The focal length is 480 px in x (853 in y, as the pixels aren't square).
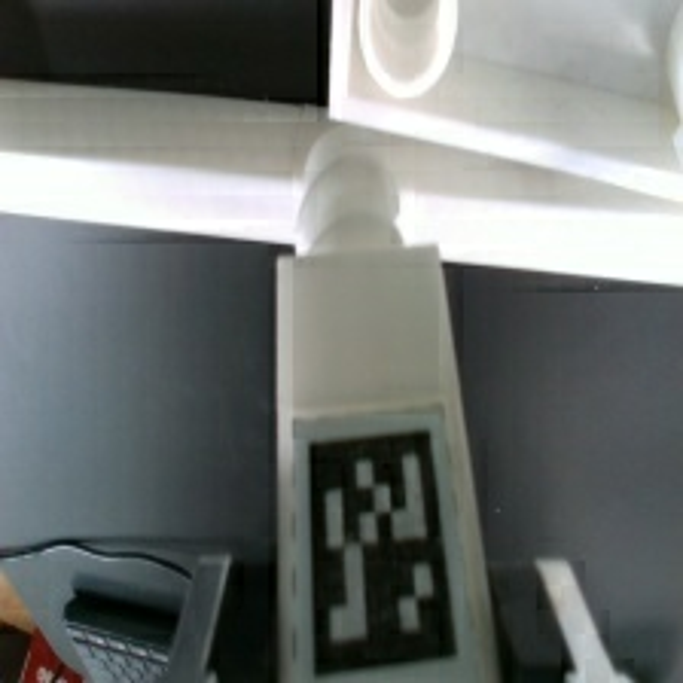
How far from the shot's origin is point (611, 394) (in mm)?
275

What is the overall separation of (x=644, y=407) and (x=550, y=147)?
0.153 m

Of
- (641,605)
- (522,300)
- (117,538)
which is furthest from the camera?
(117,538)

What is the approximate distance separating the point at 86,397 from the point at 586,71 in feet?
1.049

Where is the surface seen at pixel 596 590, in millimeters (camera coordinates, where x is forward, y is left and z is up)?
(372, -192, -110)

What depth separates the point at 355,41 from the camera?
173mm

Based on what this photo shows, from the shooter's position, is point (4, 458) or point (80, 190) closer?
point (80, 190)

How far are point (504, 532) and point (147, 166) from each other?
27.5 cm

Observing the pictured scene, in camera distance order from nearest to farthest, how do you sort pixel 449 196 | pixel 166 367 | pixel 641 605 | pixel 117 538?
pixel 449 196
pixel 166 367
pixel 641 605
pixel 117 538

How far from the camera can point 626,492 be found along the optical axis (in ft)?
1.031

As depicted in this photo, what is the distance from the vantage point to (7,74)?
224 millimetres

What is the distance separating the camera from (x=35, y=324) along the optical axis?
30.4 cm

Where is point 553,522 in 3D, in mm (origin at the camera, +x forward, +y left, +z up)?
(339, -145, -74)

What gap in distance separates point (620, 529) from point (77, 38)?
0.361 metres

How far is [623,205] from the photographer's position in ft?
0.605

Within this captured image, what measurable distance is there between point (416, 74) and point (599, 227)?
0.263 feet

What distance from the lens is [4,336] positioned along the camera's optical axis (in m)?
0.313

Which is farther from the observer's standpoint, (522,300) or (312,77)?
(522,300)

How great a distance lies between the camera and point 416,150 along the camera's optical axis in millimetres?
197

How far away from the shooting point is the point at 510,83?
192 mm

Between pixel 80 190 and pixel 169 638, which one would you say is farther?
pixel 169 638

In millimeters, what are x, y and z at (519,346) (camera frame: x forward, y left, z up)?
(265, -95, -3)

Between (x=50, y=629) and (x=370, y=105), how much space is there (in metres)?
0.550
